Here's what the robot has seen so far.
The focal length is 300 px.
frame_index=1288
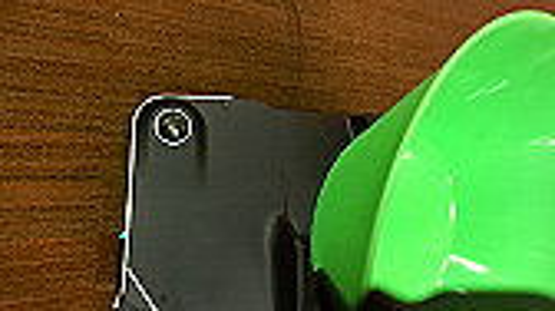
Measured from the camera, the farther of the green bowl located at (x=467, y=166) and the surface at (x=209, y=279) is the surface at (x=209, y=279).
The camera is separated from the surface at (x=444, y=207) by 6.7 inches.
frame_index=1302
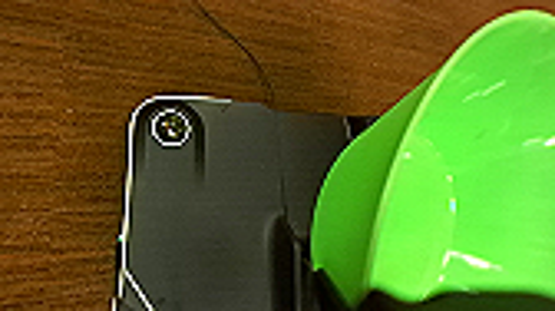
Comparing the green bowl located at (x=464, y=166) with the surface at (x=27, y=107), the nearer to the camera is the green bowl located at (x=464, y=166).
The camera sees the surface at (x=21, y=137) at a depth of 21.0 inches.
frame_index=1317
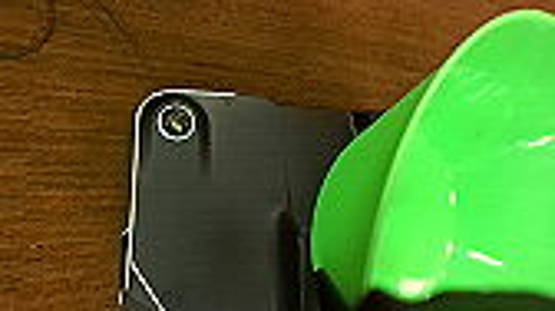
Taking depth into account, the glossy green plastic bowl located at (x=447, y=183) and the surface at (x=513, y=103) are 2.0 inches apart.
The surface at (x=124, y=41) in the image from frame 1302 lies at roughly 24.7 inches from the camera.
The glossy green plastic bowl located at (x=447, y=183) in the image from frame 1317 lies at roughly 6.6 inches from the camera.
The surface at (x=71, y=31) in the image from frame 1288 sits 24.8 inches from the camera.
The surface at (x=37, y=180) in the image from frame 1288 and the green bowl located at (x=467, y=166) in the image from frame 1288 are 23.1 inches apart.
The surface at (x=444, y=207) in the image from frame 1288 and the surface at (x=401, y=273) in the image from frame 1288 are 1.8 inches apart.
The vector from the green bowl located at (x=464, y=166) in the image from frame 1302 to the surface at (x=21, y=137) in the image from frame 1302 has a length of 26.4 inches.
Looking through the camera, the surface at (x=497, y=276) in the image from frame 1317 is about 6.3 inches away.
